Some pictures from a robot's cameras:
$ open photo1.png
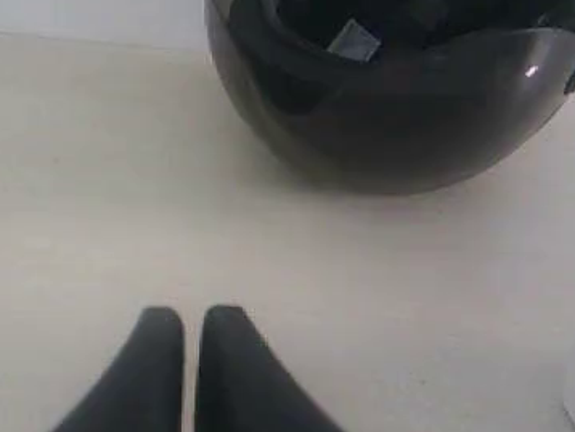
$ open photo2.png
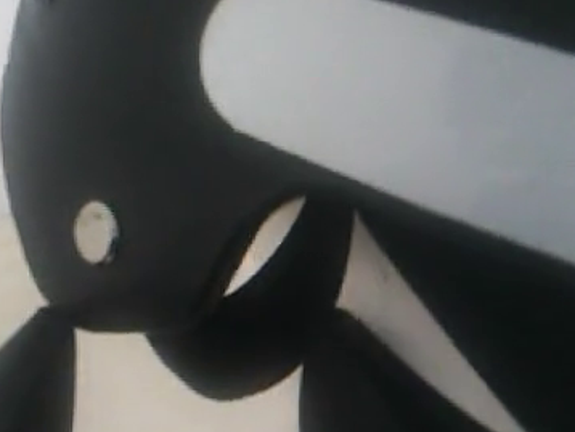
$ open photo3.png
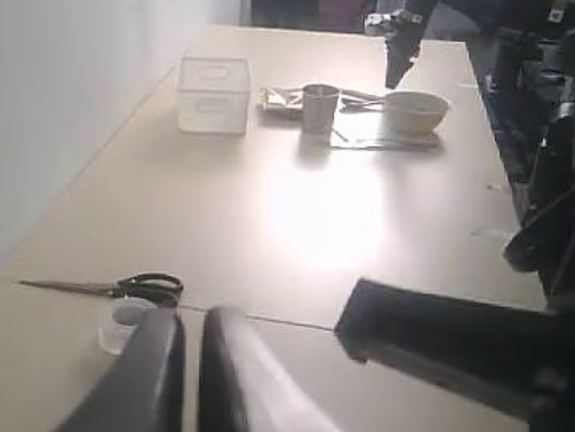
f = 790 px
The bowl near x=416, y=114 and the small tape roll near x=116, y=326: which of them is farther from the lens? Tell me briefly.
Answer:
It would be the bowl.
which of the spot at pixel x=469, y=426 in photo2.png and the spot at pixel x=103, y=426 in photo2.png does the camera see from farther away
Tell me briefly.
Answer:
Probably the spot at pixel x=103, y=426 in photo2.png.
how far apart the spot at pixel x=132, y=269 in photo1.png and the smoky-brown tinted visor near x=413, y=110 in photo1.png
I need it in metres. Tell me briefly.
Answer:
Somewhere around 0.171m.
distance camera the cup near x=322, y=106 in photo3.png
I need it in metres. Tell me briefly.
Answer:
About 1.419m from the camera.
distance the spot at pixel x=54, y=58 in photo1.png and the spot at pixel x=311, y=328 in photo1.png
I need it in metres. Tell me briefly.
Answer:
approx 0.351m
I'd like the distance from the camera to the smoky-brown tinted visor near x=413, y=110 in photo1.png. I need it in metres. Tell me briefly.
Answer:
The camera is 0.418m from the smoky-brown tinted visor near x=413, y=110 in photo1.png.
